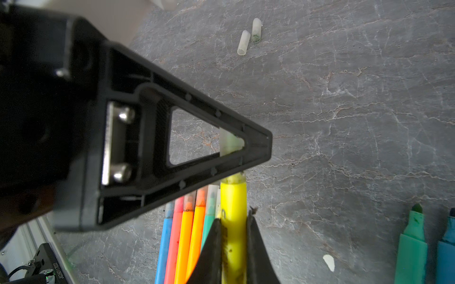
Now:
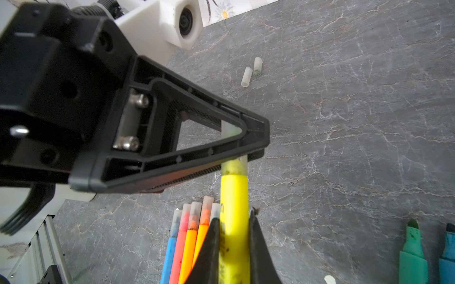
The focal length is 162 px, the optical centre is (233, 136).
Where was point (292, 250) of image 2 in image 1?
[292, 231]
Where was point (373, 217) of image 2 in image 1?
[376, 200]
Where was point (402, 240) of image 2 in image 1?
[403, 223]
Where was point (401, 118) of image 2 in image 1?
[415, 96]
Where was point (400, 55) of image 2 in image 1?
[422, 21]
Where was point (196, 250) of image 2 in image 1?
[193, 231]
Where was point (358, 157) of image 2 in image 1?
[365, 139]
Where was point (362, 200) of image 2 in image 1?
[366, 183]
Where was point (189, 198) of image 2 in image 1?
hidden
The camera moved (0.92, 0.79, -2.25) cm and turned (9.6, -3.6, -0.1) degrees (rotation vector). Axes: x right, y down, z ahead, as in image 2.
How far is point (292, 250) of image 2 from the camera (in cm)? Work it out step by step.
Same point in image 1: (292, 231)
Lens distortion: small, but non-square pixels can throw off triangulation
Depth by eye ≈ 17.1 cm
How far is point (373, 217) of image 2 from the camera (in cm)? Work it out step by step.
Same point in image 1: (376, 200)
Lens distortion: small
With the camera's turn undone = (376, 200) rotated by (-9.6, 3.6, 0.1) degrees = (410, 240)
Shift in x = 410 - 373 = 37 px
Pixels from centre = 410 - 233 = 177 px
Depth = (focal length * move right - pixels from centre * move ahead) / shift = (162 * 0.92 - 177 * (-2.25)) / 37 = (149.04 - (-398.25)) / 37 = 547.29 / 37 = 14.8 cm
